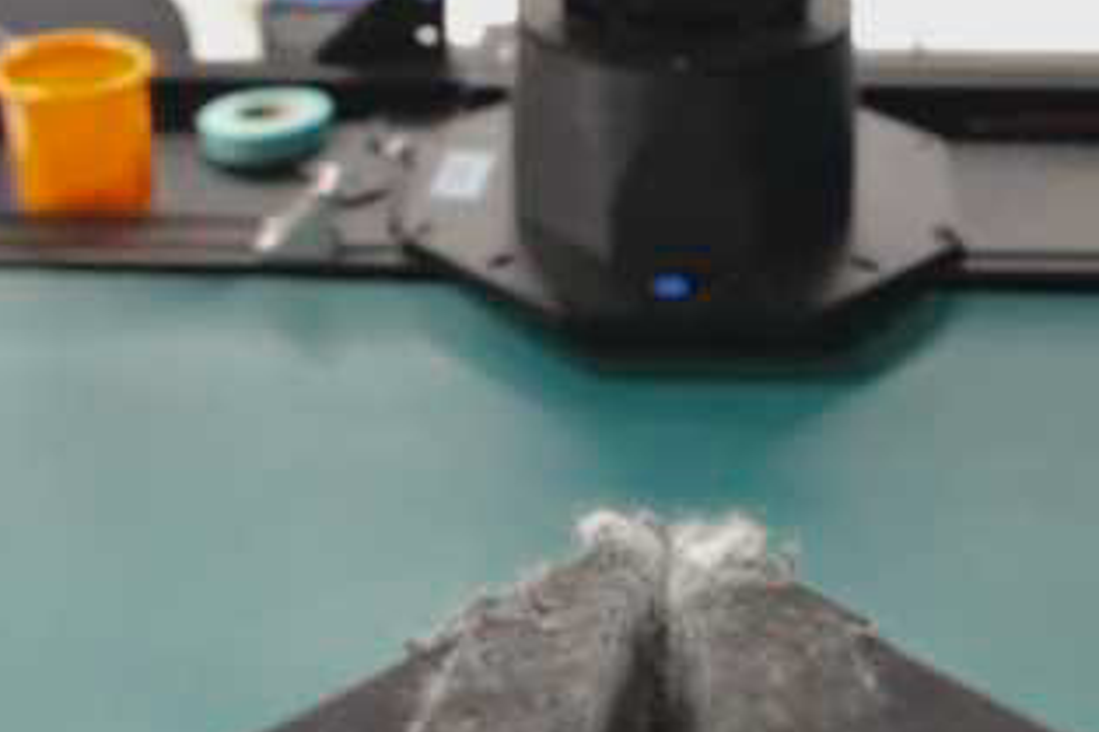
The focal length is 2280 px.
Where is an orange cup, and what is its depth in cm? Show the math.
Position in the image: (68, 85)
Endpoints: (5, 124), (152, 124)
Apparent size = 152 - 5 = 147 px
Physical size ~ 5.3 cm
Depth = focal length * physical size / apparent size = 2280 * 5.3 / 147 = 82.2 cm
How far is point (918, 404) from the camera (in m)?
0.751
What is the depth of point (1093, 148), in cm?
92.9
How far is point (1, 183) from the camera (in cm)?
87.9
